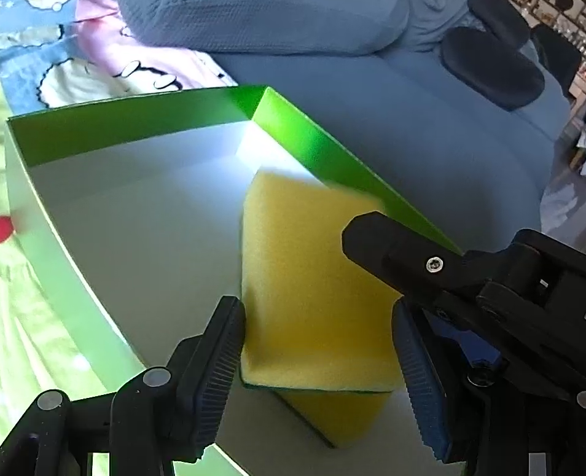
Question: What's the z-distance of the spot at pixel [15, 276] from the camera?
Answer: around 16.5 centimetres

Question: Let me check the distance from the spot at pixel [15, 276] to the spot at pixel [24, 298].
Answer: around 1.5 centimetres

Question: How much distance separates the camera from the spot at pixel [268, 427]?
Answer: around 17.0 centimetres

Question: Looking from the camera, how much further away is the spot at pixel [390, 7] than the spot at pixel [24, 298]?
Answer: around 47.2 centimetres

